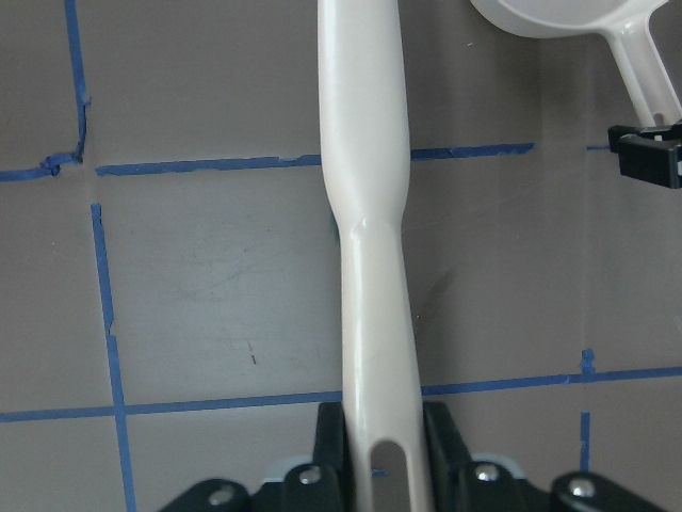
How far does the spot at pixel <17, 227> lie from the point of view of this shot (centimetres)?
46.8 cm
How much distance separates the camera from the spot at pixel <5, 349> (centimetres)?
48.4 cm
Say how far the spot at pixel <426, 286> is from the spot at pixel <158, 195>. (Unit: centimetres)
27.5 cm
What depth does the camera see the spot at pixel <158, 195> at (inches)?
18.5 in
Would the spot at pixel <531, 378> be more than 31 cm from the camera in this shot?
yes
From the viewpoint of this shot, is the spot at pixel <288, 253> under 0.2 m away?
no
